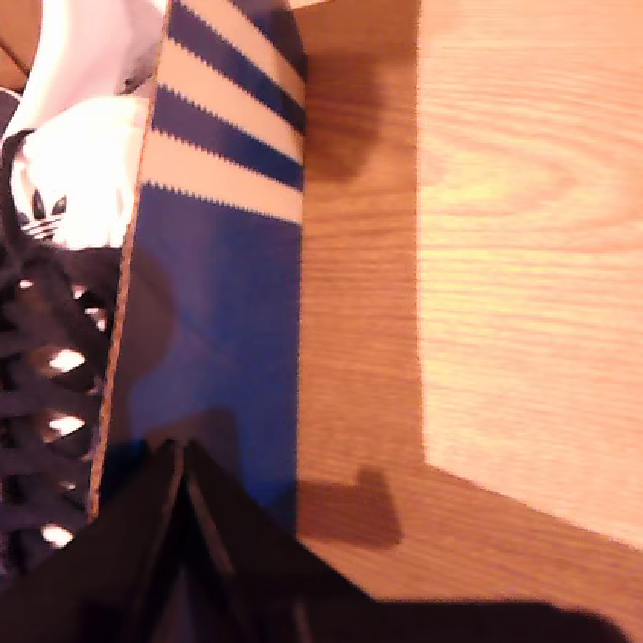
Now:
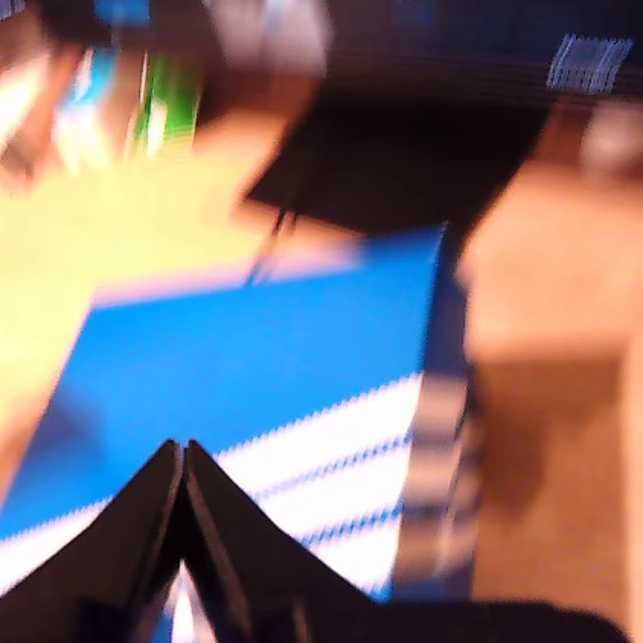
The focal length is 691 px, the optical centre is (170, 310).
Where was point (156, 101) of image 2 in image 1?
out of view
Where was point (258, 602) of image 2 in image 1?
on the gripper
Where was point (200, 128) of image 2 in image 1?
out of view
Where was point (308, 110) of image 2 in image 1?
out of view
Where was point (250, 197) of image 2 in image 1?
out of view
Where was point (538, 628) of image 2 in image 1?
on the gripper
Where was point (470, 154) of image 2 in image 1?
out of view
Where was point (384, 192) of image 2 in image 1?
out of view
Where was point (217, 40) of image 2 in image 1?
out of view
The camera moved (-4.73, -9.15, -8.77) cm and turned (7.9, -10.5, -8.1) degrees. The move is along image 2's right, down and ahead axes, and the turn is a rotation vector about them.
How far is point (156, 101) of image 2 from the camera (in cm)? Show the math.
Same point in image 1: out of view, so can't triangulate
Depth by eye: about 66.0 cm
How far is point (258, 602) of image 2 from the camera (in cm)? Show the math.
Same point in image 1: it moves with the camera, so can't triangulate
Depth by eye: about 7.4 cm
